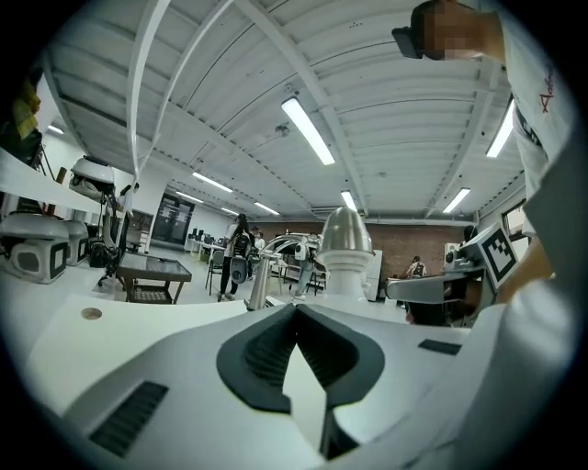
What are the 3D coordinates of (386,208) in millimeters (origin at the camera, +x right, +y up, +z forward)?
(3022, 756, 3888)

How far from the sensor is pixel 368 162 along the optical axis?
7.428 feet

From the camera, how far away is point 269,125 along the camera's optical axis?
1.858 m

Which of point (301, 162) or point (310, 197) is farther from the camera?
point (310, 197)

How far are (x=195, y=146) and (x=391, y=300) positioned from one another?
629.1cm

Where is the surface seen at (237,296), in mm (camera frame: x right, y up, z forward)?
(-1031, -1221, 2424)

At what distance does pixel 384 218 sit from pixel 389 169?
2235 mm

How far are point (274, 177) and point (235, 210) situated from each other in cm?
269.0

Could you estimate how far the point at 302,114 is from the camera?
127.4 centimetres

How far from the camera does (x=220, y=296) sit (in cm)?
206.6

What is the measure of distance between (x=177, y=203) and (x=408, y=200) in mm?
7435

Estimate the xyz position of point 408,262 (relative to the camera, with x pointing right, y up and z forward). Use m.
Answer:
(3.604, -0.915, 3.489)

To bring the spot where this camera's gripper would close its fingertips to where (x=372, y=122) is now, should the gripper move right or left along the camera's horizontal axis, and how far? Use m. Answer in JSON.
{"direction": "right", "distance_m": 1.098}

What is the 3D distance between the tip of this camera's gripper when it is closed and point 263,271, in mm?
195

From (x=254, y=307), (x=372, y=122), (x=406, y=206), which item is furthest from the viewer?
(x=406, y=206)

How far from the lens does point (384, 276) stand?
3.753 metres

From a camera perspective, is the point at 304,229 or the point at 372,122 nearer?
the point at 372,122

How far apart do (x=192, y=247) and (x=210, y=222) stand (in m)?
1.196

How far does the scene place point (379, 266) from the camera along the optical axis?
11.495ft

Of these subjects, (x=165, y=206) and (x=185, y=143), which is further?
(x=165, y=206)

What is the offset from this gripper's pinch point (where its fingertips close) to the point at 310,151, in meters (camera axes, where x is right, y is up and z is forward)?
(0.335, 1.555, 2.214)

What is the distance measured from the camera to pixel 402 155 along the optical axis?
180.9 cm

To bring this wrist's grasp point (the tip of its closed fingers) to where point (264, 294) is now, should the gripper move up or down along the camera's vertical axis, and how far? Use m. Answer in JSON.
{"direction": "down", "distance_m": 0.081}

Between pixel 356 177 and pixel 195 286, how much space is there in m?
3.849

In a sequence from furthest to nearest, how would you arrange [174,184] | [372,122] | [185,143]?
[174,184] > [185,143] > [372,122]

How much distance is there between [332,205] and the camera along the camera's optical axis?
15.052 ft

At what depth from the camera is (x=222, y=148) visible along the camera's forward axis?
2.256 meters
